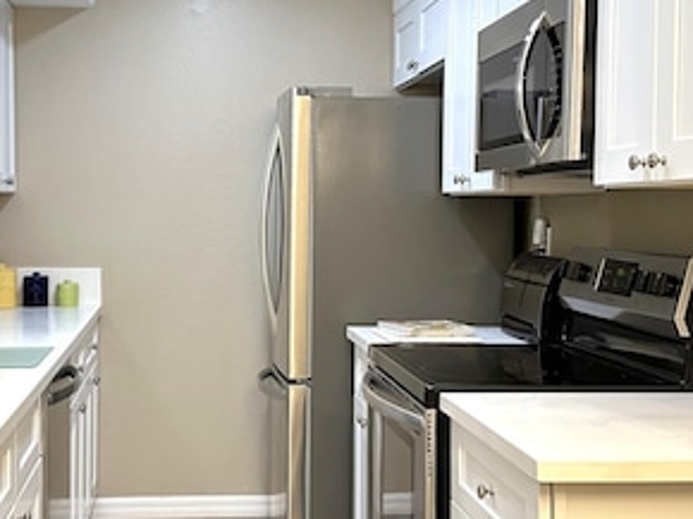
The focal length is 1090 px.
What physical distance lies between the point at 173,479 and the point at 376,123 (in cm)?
181

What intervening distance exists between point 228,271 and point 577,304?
1915 mm

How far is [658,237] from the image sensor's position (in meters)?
2.82

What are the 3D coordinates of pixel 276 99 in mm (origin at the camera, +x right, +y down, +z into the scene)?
(-300, -677, 4587)

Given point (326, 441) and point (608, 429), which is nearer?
point (608, 429)

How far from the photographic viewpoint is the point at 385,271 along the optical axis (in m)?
3.80

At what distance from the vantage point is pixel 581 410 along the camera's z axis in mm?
2189

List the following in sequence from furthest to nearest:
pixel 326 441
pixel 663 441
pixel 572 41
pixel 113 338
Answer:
pixel 113 338 → pixel 326 441 → pixel 572 41 → pixel 663 441

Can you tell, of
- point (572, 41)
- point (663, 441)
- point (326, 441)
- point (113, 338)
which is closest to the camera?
point (663, 441)

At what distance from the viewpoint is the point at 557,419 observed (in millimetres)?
2086

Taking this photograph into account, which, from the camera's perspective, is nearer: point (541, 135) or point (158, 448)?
point (541, 135)

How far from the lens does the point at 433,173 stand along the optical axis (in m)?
3.80

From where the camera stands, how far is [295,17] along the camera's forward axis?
457 cm

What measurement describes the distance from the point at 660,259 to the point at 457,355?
0.61m

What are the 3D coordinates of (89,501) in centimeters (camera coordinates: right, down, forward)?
(-100, 94, 418)

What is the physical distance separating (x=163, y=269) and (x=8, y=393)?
2.23m

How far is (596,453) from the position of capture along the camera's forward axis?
1841 millimetres

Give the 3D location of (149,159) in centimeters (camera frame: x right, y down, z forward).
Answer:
(-83, -42, 452)

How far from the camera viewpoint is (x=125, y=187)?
14.8 ft

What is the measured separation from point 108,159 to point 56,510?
188 centimetres

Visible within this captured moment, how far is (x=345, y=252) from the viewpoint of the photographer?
377 cm

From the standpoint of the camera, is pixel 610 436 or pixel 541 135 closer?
pixel 610 436

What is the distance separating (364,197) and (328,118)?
11.7 inches
